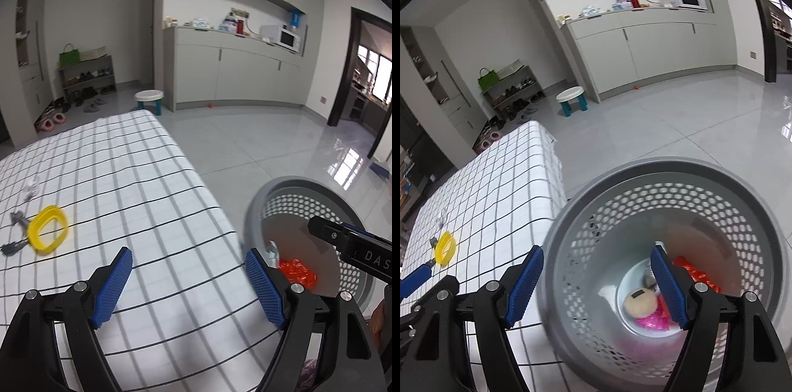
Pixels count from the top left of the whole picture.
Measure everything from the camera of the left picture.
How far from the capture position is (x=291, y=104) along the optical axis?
2125 mm

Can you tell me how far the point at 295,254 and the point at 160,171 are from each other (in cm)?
37.0

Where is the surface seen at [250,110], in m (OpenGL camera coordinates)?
(0.596, 0.930, -1.802)

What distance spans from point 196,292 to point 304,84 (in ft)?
9.378

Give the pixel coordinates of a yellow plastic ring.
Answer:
(47, 232)

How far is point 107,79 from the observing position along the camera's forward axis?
211.8cm

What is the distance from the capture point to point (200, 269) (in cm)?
20.4

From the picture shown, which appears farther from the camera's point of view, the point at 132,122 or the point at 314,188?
the point at 132,122

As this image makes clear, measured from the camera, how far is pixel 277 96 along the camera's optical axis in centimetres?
194.3

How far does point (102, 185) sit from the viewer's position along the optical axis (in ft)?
0.951

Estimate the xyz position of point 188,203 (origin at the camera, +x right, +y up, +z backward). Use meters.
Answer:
(-0.011, -0.010, -0.271)

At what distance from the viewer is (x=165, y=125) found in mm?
1411

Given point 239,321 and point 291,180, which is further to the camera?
point 291,180

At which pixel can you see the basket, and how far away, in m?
[252,211], 0.235 m

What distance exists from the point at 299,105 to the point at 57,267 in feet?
9.994

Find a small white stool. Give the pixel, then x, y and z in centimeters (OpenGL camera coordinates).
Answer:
(149, 96), at (-38.6, 84.2, -137.2)

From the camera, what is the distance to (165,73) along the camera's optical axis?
1.478 metres

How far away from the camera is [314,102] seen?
207.6cm

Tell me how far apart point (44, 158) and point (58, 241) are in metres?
0.284

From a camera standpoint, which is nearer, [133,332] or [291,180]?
[133,332]

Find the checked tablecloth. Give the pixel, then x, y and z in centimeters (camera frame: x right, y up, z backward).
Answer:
(128,169), at (-12.1, 4.9, -32.0)
